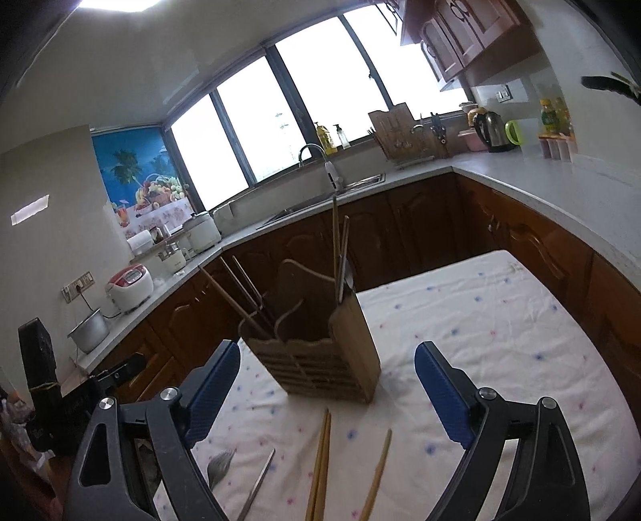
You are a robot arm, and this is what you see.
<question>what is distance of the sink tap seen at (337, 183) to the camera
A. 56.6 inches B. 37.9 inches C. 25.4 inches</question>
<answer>A</answer>
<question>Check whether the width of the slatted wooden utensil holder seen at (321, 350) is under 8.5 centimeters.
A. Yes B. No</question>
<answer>B</answer>
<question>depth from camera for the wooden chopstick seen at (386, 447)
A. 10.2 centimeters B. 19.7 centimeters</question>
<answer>B</answer>
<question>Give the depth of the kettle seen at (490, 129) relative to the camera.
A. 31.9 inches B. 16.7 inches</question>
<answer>A</answer>
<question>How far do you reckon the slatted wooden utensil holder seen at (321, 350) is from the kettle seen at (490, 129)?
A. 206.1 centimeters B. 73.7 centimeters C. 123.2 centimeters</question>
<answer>C</answer>
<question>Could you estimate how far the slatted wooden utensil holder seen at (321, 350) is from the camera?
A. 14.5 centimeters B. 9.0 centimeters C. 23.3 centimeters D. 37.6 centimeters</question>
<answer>C</answer>
